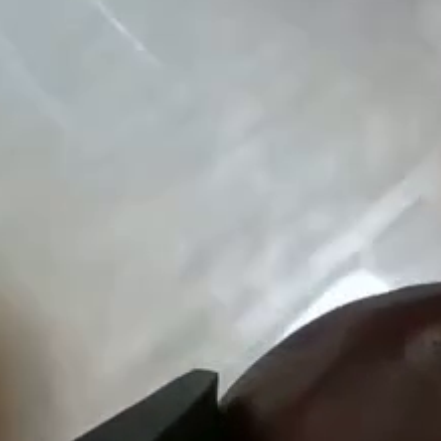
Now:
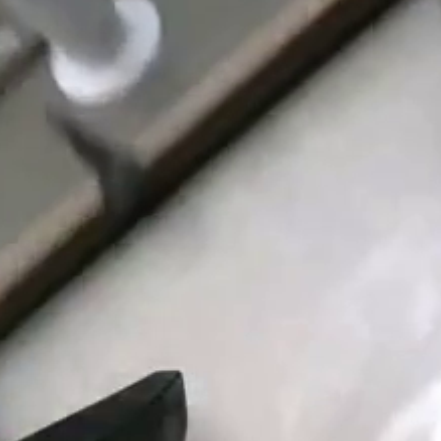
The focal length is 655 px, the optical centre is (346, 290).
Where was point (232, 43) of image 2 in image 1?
out of view
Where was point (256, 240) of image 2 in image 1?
out of view
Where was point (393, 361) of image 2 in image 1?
out of view
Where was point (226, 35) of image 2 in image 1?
out of view
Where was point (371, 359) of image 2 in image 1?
out of view
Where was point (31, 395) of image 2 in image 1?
out of view
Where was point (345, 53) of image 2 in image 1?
out of view
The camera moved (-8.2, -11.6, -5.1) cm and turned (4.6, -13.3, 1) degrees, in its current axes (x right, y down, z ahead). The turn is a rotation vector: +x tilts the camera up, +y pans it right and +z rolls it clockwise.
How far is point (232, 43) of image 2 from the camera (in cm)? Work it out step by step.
In image 1: out of view, so can't triangulate
Depth ≈ 34.8 cm
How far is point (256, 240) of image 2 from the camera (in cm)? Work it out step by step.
In image 1: out of view, so can't triangulate
Depth ≈ 31.8 cm
